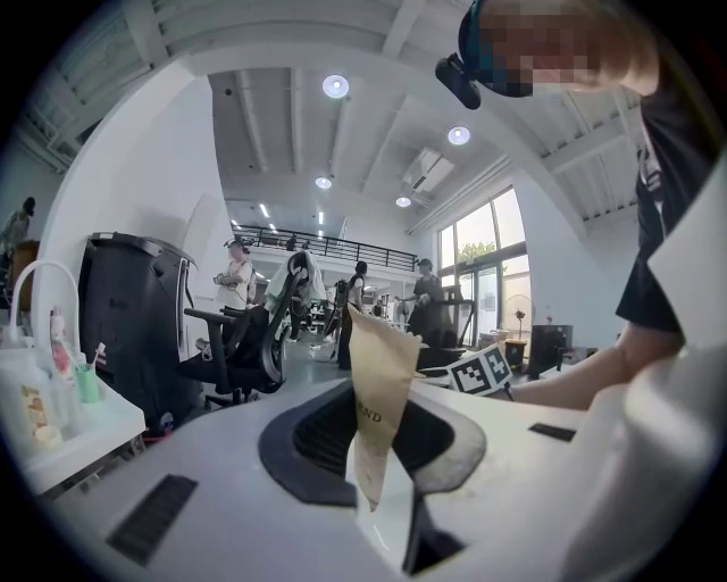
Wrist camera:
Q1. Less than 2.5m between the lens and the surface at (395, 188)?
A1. no

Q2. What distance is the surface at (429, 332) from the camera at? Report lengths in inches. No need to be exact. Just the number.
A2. 57

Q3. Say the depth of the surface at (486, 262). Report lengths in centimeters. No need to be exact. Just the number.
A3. 400

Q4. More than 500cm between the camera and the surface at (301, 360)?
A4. no

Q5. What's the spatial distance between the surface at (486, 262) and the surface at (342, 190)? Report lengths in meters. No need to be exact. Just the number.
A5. 5.60

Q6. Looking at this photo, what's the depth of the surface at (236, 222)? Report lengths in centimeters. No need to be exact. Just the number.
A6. 636

